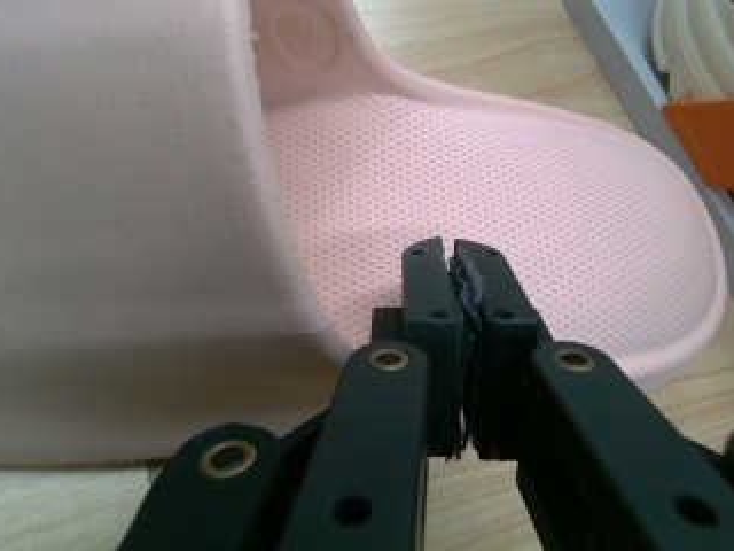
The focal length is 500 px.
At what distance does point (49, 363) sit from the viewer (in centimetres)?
8.2

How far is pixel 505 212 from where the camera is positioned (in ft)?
0.387

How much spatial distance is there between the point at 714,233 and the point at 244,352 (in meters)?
0.132

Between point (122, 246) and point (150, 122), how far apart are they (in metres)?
0.018

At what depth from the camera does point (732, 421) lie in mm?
152

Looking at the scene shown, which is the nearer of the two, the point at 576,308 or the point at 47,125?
the point at 47,125

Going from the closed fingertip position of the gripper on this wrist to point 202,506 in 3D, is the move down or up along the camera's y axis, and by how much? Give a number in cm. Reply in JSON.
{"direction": "down", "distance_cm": 2.1}

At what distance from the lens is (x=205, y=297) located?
0.075 meters

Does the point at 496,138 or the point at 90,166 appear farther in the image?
the point at 496,138

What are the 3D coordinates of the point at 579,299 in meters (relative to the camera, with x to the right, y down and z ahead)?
(0.046, 0.005, 0.105)

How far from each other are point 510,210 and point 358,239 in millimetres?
38

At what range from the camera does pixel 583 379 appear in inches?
2.49

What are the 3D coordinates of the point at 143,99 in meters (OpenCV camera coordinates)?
(-0.028, -0.022, 0.064)

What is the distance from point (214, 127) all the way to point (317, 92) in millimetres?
63

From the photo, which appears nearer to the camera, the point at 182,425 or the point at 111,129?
the point at 111,129

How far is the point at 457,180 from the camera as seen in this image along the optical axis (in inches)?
4.84

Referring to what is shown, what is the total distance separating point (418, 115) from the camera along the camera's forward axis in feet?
0.418

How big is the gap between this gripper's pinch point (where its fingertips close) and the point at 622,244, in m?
0.051

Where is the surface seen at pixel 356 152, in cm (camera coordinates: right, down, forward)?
(-0.2, -3.0, 12.2)

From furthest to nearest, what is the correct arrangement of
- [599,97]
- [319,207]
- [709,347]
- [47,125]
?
[599,97], [709,347], [319,207], [47,125]

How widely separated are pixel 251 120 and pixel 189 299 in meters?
0.028

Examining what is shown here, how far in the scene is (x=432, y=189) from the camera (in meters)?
0.120

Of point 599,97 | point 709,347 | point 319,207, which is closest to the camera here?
point 319,207

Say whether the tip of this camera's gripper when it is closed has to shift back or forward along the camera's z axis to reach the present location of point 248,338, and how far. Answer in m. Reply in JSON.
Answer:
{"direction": "back", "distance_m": 0.030}

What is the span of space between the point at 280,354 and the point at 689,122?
0.176 m

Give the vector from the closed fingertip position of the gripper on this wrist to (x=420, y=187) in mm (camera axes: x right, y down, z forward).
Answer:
(-4, -23, 9)

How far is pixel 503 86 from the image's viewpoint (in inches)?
7.25
